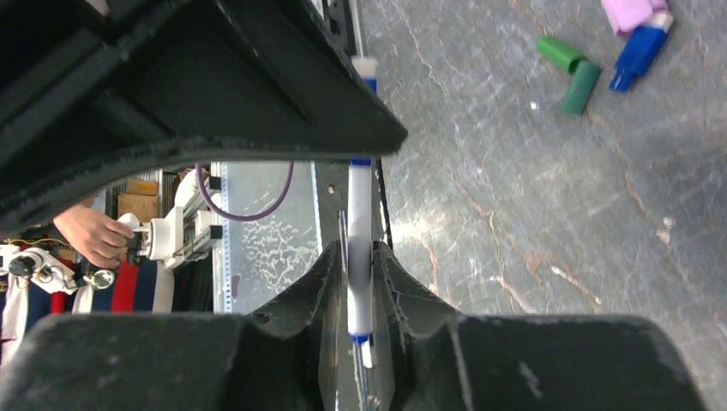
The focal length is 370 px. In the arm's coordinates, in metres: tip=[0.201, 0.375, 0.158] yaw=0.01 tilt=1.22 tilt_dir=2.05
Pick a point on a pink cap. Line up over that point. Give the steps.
Pink cap: pixel (621, 17)
Spot straight below the gripper: (538, 247)
Offset right in the image ≈ 0.060 m
Offset up in the image ≈ 0.122 m
Image right, in the arm's axes = (cos(yaw), sin(yaw)) = (cos(0.01), sin(0.01)) = (1.000, 0.010)
Image up, in the arm's axes = (-sin(yaw), cos(yaw)) = (-0.010, 1.000)
Move = offset right × image right + offset up × image up = 0.060 × (1.000, 0.010) + 0.122 × (-0.010, 1.000) = (0.059, 0.123) m
New position = tip + move = (0.201, 0.375) + (0.059, 0.123) = (0.260, 0.498) m
Distance to move = √(0.059² + 0.123²) = 0.136 m
Lined up to begin with (within 0.02 m)? 0.136 ≥ 0.02, so no
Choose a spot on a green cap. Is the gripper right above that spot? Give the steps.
Green cap: pixel (564, 56)
Spot straight below the gripper: (538, 247)
Offset right in the image ≈ 0.028 m
Offset up in the image ≈ 0.117 m
Image right, in the arm's axes = (cos(yaw), sin(yaw)) = (cos(0.01), sin(0.01)) = (1.000, 0.010)
Image up, in the arm's axes = (-sin(yaw), cos(yaw)) = (-0.010, 1.000)
Move = offset right × image right + offset up × image up = 0.028 × (1.000, 0.010) + 0.117 × (-0.010, 1.000) = (0.027, 0.117) m
New position = tip + move = (0.201, 0.375) + (0.027, 0.117) = (0.228, 0.492) m
Distance to move = √(0.027² + 0.117²) = 0.120 m
Lined up (within 0.02 m)? 0.120 ≥ 0.02, so no
